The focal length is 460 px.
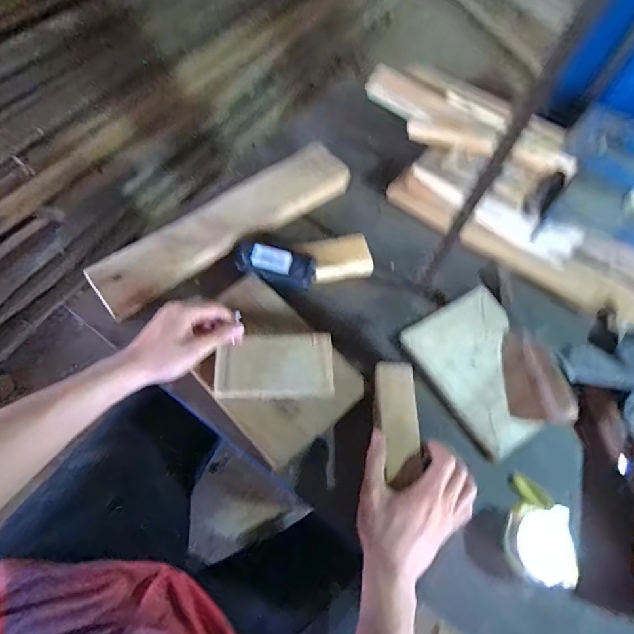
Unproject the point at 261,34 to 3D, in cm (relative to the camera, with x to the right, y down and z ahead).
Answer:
(-20.5, -101.4, 163.0)

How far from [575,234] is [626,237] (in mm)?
92

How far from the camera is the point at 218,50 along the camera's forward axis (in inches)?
59.51

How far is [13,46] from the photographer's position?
1104 millimetres

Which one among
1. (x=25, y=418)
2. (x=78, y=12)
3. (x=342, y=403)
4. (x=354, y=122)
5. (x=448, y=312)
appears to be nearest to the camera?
(x=25, y=418)

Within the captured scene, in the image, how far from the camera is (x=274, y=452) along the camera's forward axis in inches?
19.99

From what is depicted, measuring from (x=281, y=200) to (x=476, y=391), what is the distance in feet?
1.16

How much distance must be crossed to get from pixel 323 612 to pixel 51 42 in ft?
4.68

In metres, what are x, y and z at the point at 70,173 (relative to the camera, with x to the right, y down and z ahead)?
(-0.694, -0.404, 1.224)

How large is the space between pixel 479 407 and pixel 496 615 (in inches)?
8.43

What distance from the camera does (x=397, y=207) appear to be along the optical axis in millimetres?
729

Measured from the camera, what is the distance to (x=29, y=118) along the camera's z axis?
44.64 inches

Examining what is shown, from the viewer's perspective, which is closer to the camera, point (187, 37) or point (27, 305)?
point (27, 305)

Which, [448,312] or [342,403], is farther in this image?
[448,312]

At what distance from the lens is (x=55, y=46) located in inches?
45.78

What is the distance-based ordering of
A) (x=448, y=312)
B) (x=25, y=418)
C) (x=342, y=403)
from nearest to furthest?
(x=25, y=418)
(x=342, y=403)
(x=448, y=312)

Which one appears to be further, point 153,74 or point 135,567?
point 153,74

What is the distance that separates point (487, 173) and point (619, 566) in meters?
0.45

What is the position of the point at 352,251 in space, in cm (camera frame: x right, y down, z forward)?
(4.5, -9.0, 63.3)

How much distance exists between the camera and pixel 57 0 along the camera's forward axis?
1.14m

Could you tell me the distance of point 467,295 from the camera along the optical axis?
0.65m

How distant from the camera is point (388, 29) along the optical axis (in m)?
2.14

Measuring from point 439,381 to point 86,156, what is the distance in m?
1.17
